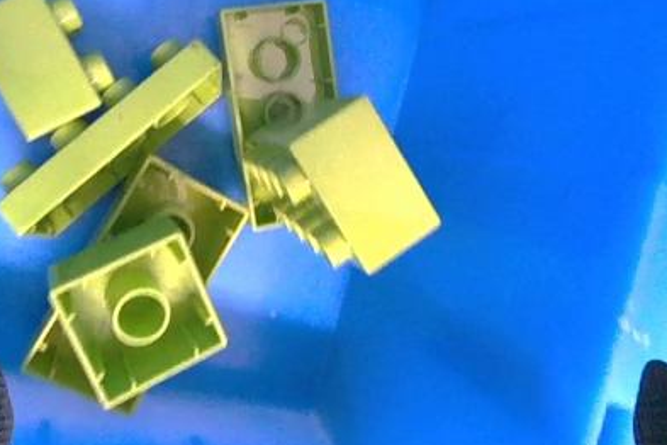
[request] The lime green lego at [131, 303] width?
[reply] about 3.2 cm
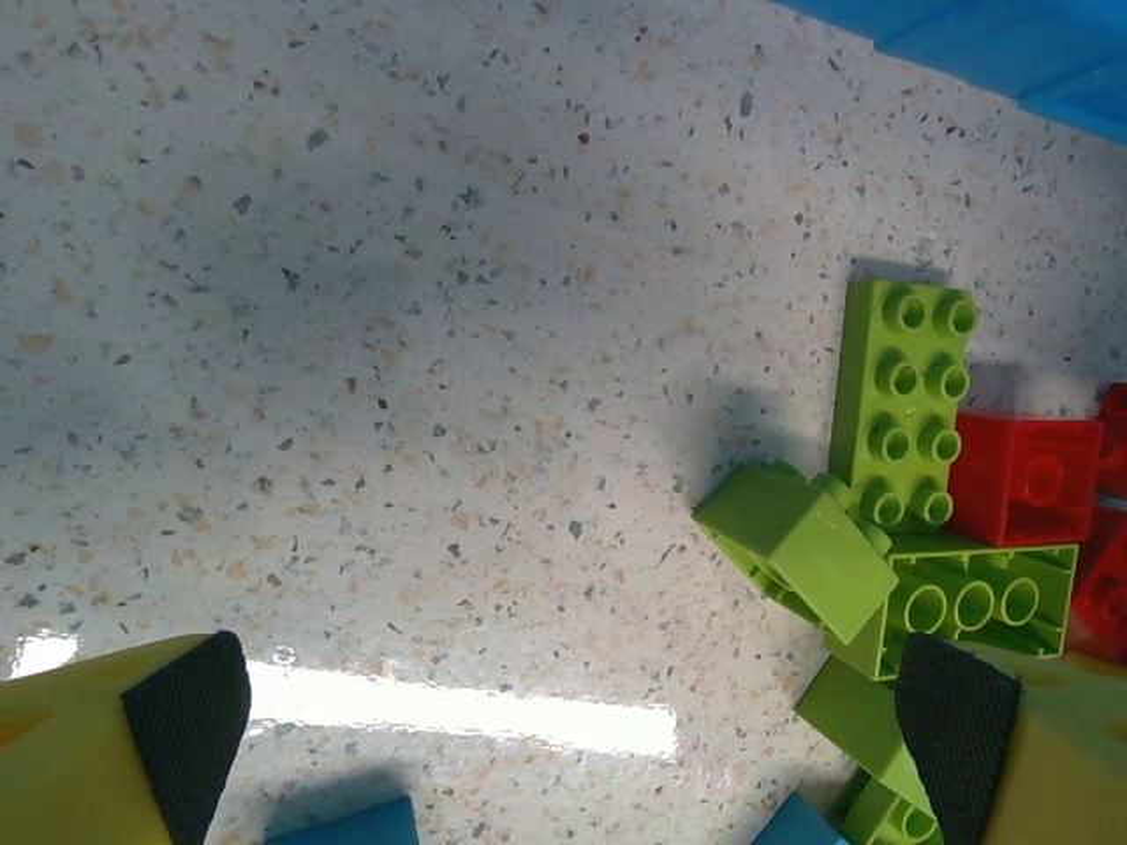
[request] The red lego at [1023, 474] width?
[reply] about 3.7 cm
